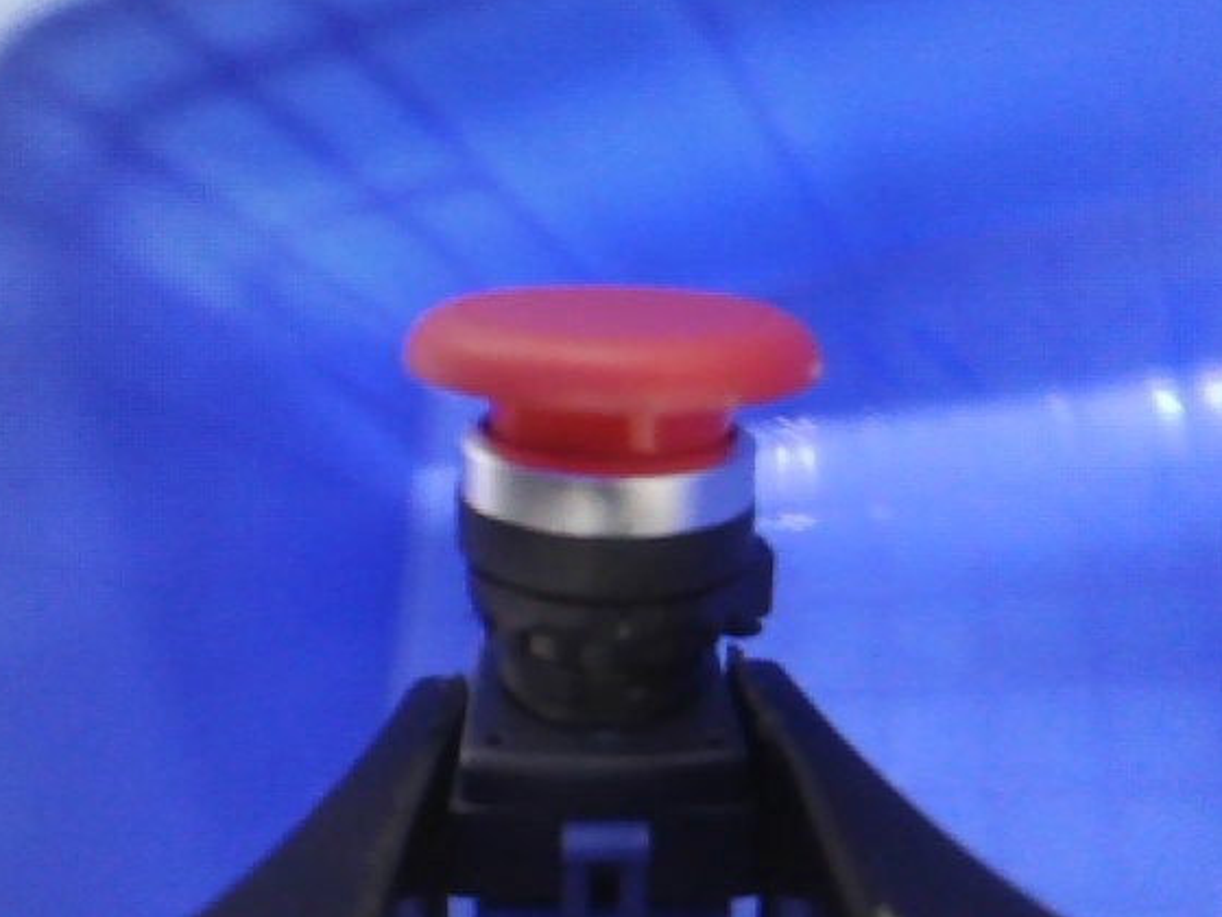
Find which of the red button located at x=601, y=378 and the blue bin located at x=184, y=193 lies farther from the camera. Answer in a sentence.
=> Of the red button located at x=601, y=378 and the blue bin located at x=184, y=193, the one with the larger depth is the blue bin.
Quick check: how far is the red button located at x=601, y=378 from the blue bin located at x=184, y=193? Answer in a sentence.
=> Measured in 3D, the distance from the red button located at x=601, y=378 to the blue bin located at x=184, y=193 is 19.5 cm.
